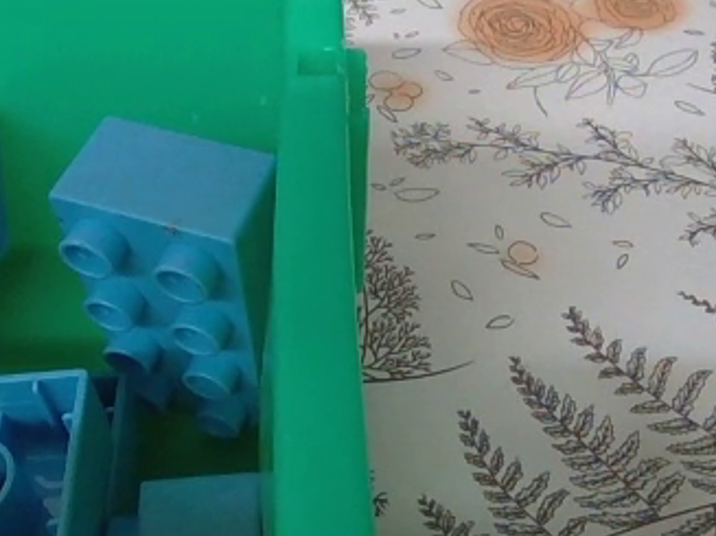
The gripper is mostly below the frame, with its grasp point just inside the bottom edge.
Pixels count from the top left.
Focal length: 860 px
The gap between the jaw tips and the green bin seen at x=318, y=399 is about 17 millimetres.
